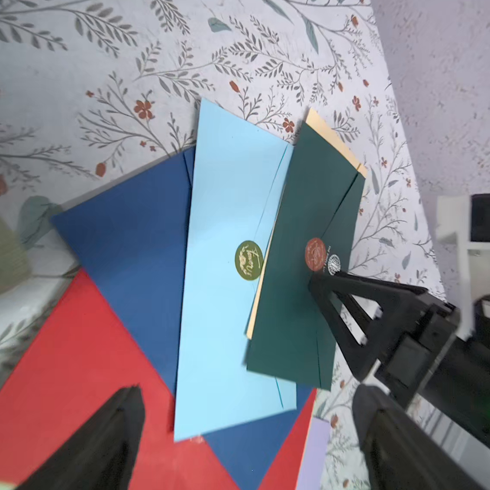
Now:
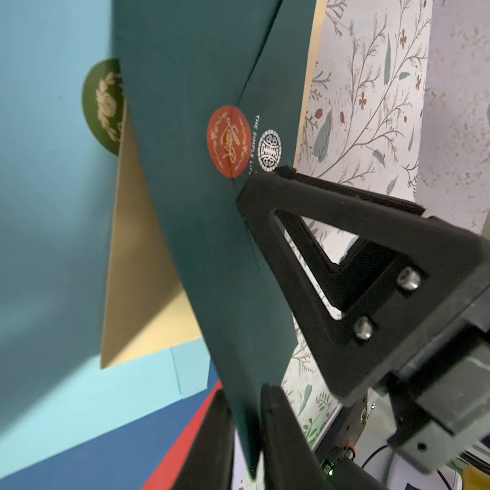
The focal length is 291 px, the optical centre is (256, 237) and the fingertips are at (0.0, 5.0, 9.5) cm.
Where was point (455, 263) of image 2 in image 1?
[392, 303]
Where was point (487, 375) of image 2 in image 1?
[412, 353]
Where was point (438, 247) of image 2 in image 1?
[385, 297]
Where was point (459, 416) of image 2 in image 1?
[407, 377]
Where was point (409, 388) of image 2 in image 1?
[384, 366]
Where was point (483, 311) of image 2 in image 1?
[408, 323]
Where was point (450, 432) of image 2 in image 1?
[406, 386]
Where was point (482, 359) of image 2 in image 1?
[405, 346]
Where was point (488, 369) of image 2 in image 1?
[411, 350]
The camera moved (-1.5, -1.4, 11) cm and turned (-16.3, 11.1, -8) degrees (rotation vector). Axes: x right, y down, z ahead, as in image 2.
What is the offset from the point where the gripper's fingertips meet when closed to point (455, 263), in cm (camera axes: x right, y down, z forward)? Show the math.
In image 1: (392, 303)
Lens distortion: small
With the camera's turn undone = (392, 303) rotated by (16.3, -11.1, 8) degrees = (321, 230)
Parallax in x = 321 - 455 = -134 px
Pixels from centre = 321 - 256 = 65 px
Depth = (focal length * move right - pixels from centre * move ahead) / parallax = (291 * (-1.5) - 65 * 11) / (-134) = (-436.5 - 715) / (-134) = -1151.5 / (-134) = 8.6 cm
Right of the camera = (x - centre x) * depth / focal length = (455 - 256) * 8.6 / 291 = 5.9 cm
Down from the camera = (y - centre y) * depth / focal length = (263 - 237) * 8.6 / 291 = 0.8 cm
Offset = (right, down, depth) - fingertips = (5.9, 0.8, 8.6) - (0.0, 5.0, 9.5) = (5.9, -4.2, -0.9) cm
If I closed now, would that point be between the fingertips? no
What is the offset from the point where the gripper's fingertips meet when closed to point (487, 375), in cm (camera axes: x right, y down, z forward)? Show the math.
In image 1: (412, 353)
Lens distortion: small
With the camera's turn undone = (412, 353) rotated by (16.3, -11.1, 8) degrees = (328, 274)
Parallax in x = 328 - 487 = -159 px
Pixels from centre = 328 - 256 = 72 px
Depth = (focal length * move right - pixels from centre * move ahead) / parallax = (291 * (-1.5) - 72 * 11) / (-159) = (-436.5 - 792) / (-159) = -1228.5 / (-159) = 7.7 cm
Right of the camera ~ 6.2 cm
Down from the camera ~ 3.5 cm
Offset = (right, down, depth) - fingertips = (6.2, 3.5, 7.7) - (0.0, 5.0, 9.5) = (6.2, -1.5, -1.8) cm
If I closed now, would that point be between the fingertips? no
